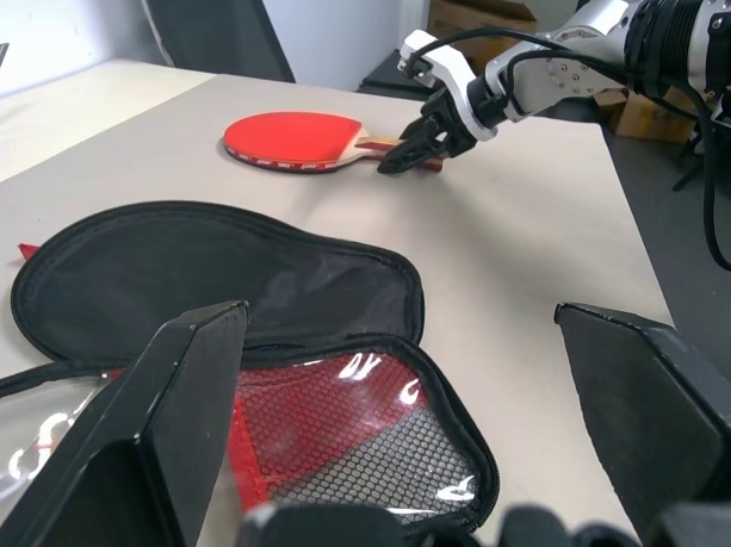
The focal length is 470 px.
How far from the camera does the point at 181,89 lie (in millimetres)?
733

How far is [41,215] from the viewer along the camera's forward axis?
16.19 inches

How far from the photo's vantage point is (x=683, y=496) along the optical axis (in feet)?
0.207

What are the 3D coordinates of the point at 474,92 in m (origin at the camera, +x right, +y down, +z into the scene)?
(0.100, -0.167, 0.429)

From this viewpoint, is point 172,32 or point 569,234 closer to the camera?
point 569,234

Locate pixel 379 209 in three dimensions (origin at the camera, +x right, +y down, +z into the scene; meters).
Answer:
(0.014, -0.060, 0.441)

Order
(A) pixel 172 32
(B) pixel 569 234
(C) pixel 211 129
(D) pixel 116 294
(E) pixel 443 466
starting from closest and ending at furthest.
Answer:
(E) pixel 443 466 → (D) pixel 116 294 → (B) pixel 569 234 → (C) pixel 211 129 → (A) pixel 172 32

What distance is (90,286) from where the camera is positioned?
31.8 cm

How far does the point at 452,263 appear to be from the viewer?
0.374m

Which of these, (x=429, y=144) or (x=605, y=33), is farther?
(x=429, y=144)

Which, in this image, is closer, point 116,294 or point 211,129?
point 116,294

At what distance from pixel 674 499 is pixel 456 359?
230 mm

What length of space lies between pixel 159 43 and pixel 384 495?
3.012 feet

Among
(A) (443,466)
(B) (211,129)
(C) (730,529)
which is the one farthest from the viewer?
(B) (211,129)

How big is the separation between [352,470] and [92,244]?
270 millimetres

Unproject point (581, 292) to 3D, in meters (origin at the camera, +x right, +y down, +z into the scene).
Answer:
(0.164, 0.015, 0.352)

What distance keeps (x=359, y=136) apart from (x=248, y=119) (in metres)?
0.151

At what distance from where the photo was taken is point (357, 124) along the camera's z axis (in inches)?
23.42

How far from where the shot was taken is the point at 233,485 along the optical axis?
0.214 metres

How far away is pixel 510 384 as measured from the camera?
10.99 inches

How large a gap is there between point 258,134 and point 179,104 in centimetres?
19.3

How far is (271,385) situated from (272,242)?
0.497 ft

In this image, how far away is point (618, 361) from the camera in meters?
0.080
